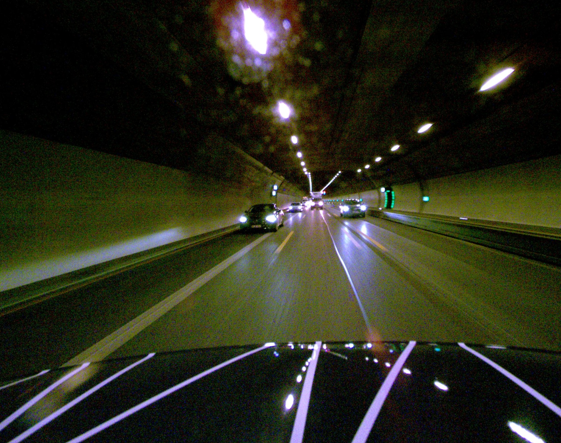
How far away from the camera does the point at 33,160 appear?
6516 millimetres

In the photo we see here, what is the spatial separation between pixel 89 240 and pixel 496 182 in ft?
57.8

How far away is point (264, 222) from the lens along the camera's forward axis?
1413 cm

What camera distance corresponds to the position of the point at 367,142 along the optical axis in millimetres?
16298

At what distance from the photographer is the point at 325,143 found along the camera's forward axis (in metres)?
17.0

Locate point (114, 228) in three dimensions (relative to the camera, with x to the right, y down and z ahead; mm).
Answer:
(-4688, 171, 8871)

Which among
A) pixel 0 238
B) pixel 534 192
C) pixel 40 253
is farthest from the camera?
pixel 534 192

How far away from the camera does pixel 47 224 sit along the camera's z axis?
695 centimetres

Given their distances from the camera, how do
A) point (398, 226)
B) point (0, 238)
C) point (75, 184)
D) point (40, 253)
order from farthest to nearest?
point (398, 226) → point (75, 184) → point (40, 253) → point (0, 238)

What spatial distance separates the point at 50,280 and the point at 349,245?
803 cm

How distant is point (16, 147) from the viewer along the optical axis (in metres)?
6.13

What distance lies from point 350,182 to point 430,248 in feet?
190

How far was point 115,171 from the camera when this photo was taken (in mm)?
8804

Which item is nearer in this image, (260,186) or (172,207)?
(172,207)

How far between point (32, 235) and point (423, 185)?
2495 cm

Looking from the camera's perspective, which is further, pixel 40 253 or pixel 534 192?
pixel 534 192

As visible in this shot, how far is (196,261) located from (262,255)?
1934 millimetres

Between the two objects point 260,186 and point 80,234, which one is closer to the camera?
point 80,234

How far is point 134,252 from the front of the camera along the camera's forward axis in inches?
370

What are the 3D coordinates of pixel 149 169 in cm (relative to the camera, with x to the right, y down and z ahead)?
(-444, -183, 1035)

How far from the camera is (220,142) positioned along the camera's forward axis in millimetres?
14304

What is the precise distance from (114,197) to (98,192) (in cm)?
60

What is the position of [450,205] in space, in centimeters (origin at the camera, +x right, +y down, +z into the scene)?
(1259, -112, 1885)
